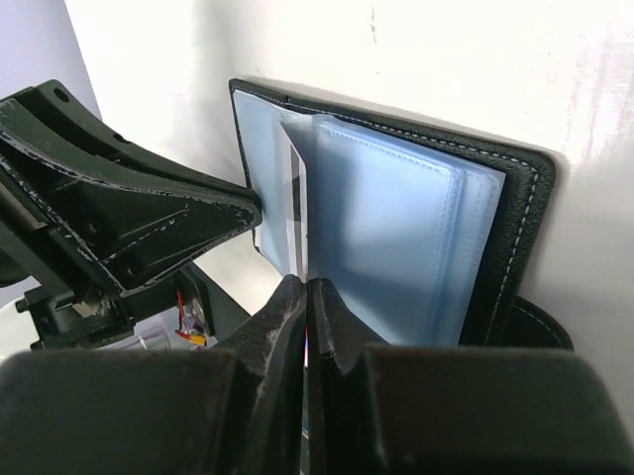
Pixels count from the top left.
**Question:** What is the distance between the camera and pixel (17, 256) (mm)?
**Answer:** 171 mm.

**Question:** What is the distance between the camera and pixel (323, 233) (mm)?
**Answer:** 169 mm.

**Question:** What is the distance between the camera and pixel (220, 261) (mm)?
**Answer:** 330 mm.

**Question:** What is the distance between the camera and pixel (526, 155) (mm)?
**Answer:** 91 mm.

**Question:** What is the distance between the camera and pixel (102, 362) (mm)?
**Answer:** 32 mm.

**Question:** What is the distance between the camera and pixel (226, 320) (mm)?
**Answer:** 378 mm.

